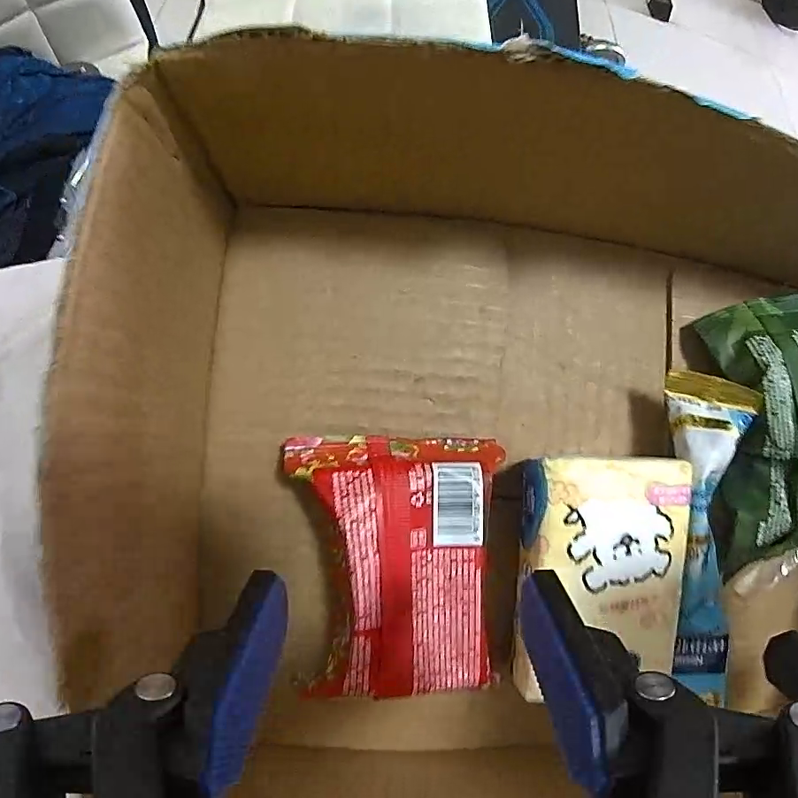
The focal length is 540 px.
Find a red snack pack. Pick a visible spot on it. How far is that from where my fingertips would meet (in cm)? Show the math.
Where the fingertips would meet: pixel (399, 580), depth ≈ 13.1 cm
Red snack pack: pixel (406, 572), depth ≈ 18.5 cm
Forward = object depth - fingertip depth = 18.5 - 13.1 = 5.4 cm
Right of the fingertips ≈ 0.2 cm
Down from the fingertips ≈ 1.2 cm
Straight-line distance = √(forward² + right² + down²) = √(5.4² + 0.2² + 1.2²) = 5.5 cm
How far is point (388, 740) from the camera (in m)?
0.213
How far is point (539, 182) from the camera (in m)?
0.178
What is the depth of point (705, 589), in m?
0.199
